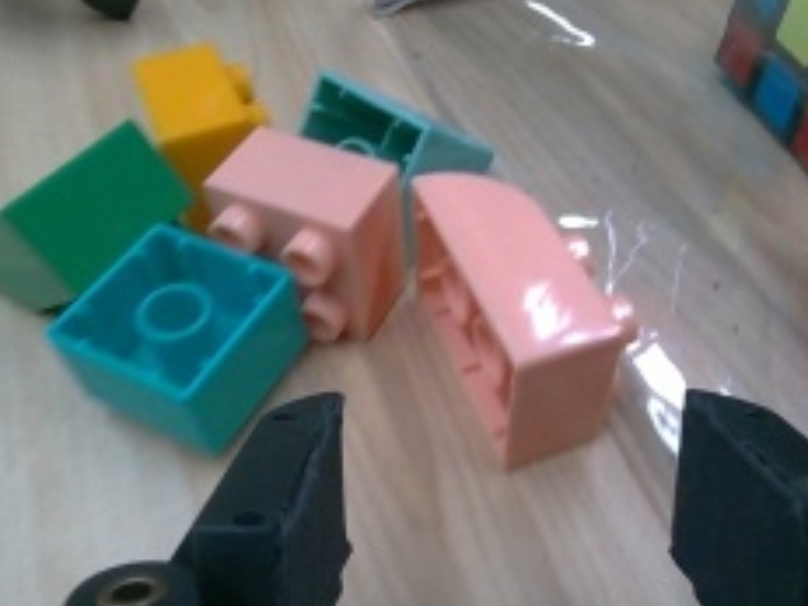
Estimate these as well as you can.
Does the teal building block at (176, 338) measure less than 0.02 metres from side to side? no
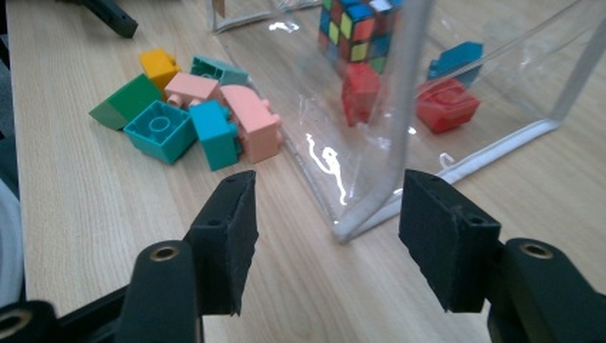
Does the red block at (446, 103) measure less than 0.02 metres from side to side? no
